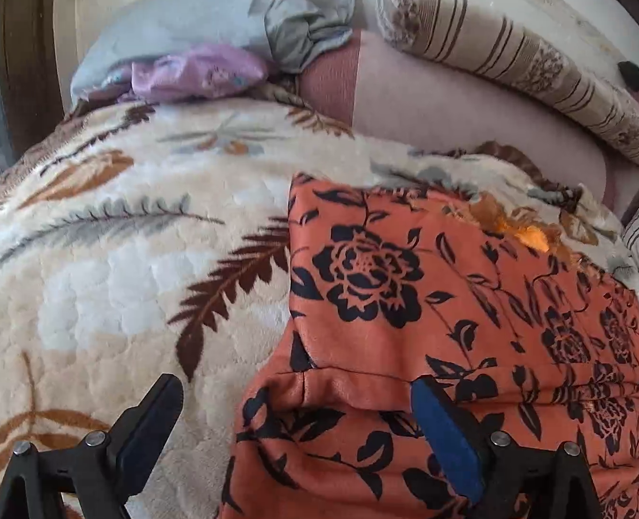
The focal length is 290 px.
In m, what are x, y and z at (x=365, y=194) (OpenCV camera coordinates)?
(0.038, -0.052, 0.230)

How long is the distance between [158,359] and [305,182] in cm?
16.1

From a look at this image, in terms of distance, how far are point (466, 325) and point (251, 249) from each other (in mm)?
146

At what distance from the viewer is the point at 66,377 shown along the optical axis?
0.100m

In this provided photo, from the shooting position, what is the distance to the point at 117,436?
0.058 metres

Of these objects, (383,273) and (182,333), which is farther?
(383,273)

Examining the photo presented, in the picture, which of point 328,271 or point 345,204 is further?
point 345,204

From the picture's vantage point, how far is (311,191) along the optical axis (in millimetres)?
213

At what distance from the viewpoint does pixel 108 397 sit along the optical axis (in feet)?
0.335

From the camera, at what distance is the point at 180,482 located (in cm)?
8.4

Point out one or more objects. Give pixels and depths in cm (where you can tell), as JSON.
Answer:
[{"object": "grey pillow", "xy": [199, 20]}, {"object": "purple cloth", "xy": [195, 73], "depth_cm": 34.2}, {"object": "cream leaf-patterned blanket", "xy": [105, 253], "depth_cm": 17.1}, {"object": "pink sheet", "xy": [461, 110], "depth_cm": 41.7}]

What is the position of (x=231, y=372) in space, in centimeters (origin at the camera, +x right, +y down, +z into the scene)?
(-4.2, 5.5, 13.0)

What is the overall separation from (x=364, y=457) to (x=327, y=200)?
164 millimetres

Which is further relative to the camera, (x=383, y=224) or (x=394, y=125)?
(x=394, y=125)

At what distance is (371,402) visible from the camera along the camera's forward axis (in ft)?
0.371

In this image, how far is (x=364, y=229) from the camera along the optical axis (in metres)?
0.192

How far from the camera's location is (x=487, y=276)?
18.8 centimetres

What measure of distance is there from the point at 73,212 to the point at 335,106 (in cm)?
41.1
